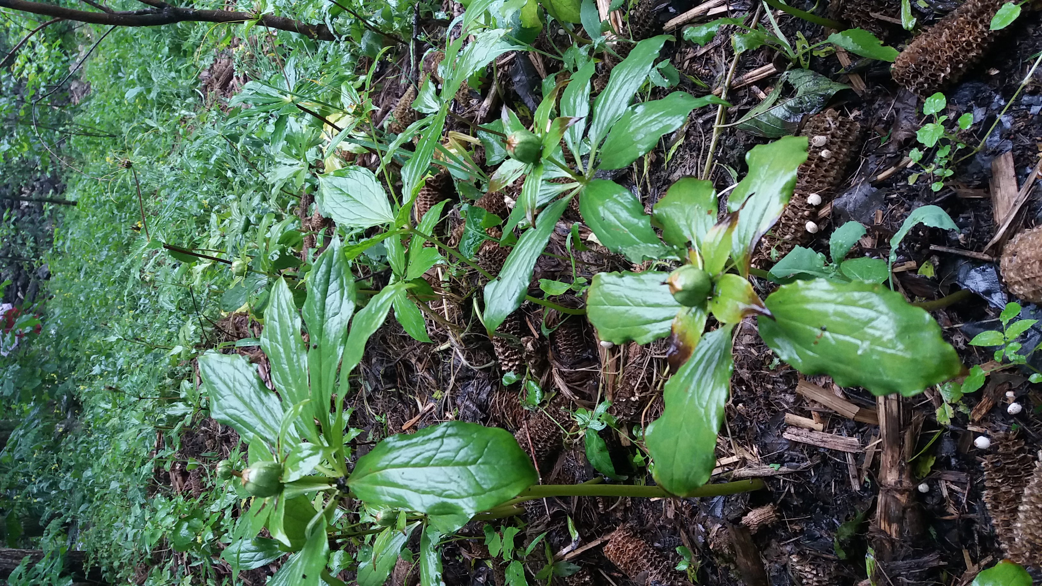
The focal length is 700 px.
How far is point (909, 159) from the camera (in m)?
0.50
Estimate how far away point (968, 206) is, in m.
0.48
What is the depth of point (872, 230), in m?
0.51
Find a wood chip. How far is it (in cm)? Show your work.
Pixel: (837, 402)
Edges: (796, 384), (879, 422)
Size in pixels = sqrt((879 - 796)**2 + (422 - 384)**2) = 91 px
Real size ~ 6.7 cm
Depth = focal length * real size / size in pixels = 700 * 6.7 / 91 = 51.5 cm
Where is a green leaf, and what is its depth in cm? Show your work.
Pixel: (857, 336)
Edges: (760, 317), (962, 367)
Size in pixels = sqrt((962 - 760)**2 + (367 - 317)**2) = 208 px
Real size ~ 9.9 cm
Depth = focal length * real size / size in pixels = 700 * 9.9 / 208 = 33.3 cm
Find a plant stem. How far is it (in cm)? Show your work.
Pixel: (632, 491)
Edges: (509, 502), (762, 487)
Size in pixels = sqrt((762 - 509)**2 + (502 - 487)**2) = 253 px
Real size ~ 17.8 cm
Depth = focal length * real size / size in pixels = 700 * 17.8 / 253 = 49.2 cm
